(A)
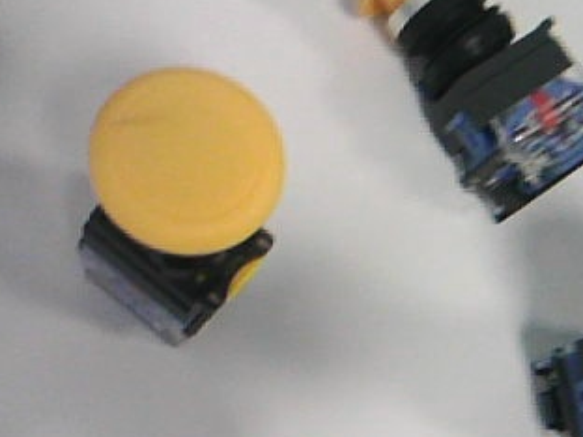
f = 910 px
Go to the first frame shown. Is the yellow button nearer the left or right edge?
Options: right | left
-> left
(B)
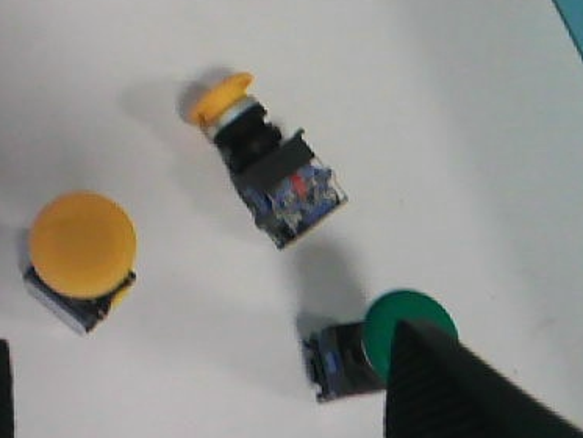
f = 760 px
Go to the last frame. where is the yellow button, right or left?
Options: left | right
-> left
